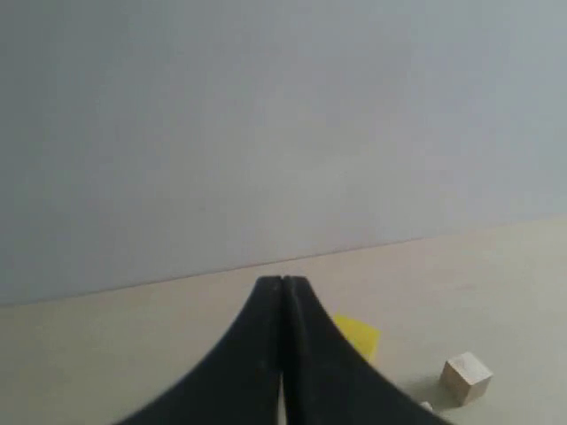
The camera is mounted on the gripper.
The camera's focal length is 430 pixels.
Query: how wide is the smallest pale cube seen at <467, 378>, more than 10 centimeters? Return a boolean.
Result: false
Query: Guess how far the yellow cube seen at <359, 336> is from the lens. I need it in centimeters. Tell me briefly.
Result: About 53.9 centimeters from the camera.
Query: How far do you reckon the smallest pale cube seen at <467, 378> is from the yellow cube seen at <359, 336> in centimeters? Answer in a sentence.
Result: I get 13.4 centimeters.
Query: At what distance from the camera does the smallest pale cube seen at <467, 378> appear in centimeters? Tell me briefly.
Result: 52.5 centimeters, roughly.
